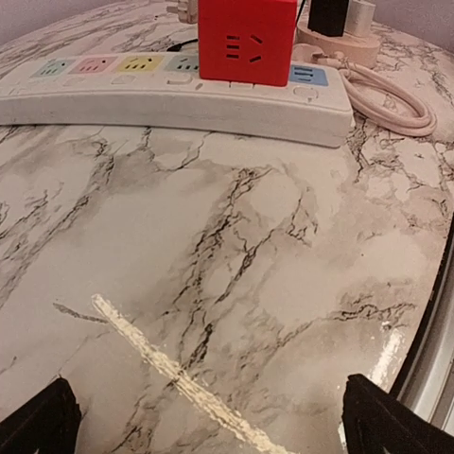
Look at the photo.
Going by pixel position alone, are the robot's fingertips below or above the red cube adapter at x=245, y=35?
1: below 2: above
1
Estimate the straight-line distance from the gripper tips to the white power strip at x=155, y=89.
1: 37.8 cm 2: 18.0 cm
2
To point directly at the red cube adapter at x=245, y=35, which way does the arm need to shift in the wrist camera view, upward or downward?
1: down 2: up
2
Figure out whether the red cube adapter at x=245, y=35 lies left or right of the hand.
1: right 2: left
1
